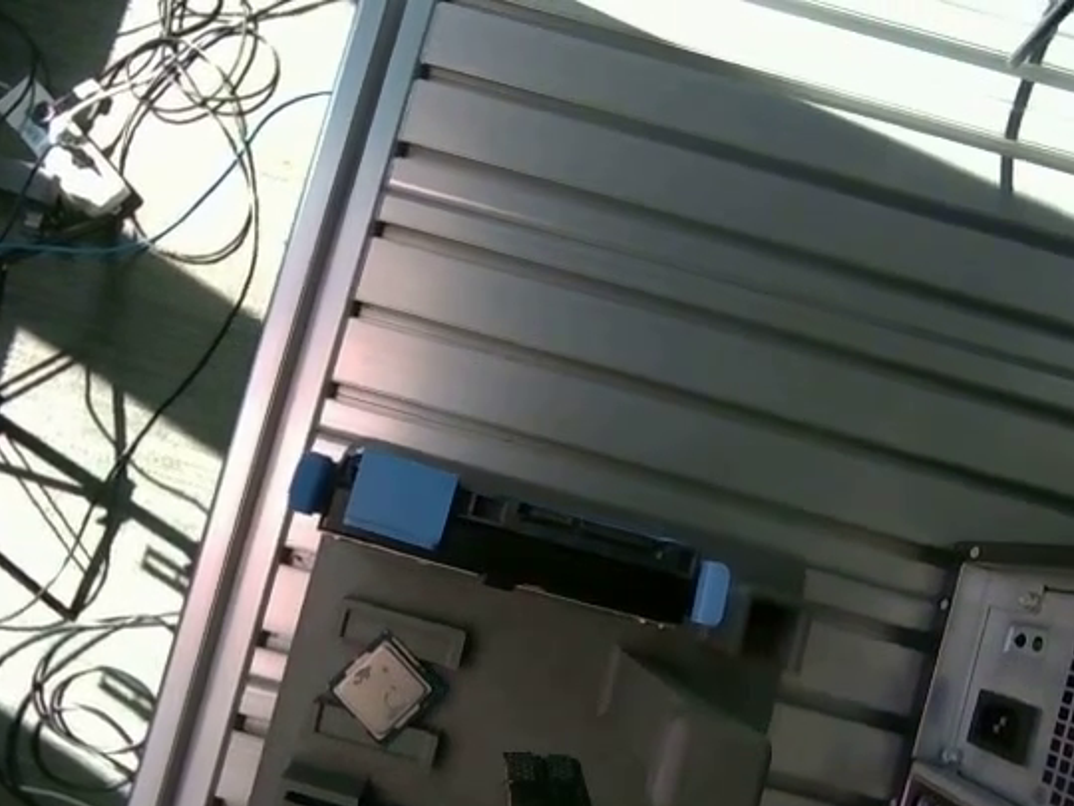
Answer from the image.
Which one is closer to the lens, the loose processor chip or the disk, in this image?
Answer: disk
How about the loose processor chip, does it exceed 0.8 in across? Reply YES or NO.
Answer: YES
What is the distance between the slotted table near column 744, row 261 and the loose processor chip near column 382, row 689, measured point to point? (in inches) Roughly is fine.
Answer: 10
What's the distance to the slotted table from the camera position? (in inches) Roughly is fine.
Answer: 15
